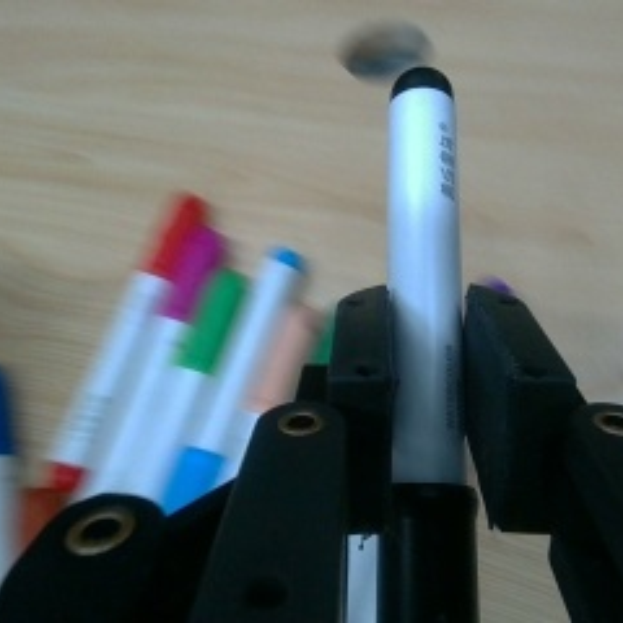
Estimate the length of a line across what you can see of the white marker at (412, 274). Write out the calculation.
Actual size ≈ 1.4 cm
Edges: (387, 275), (458, 274)
Size in pixels = sqrt((458 - 387)^2 + (275 - 274)^2) = 71 px
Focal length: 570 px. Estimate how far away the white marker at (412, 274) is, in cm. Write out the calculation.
Depth = focal length * actual size / size in pixels = 570 * 1.4 / 71 = 11.2 cm
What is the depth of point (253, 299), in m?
0.23
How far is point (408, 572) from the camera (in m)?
0.08
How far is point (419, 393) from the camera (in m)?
0.09
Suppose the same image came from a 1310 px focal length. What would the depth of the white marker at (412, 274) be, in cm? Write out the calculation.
Depth = focal length * actual size / size in pixels = 1310 * 1.4 / 71 = 25.8 cm
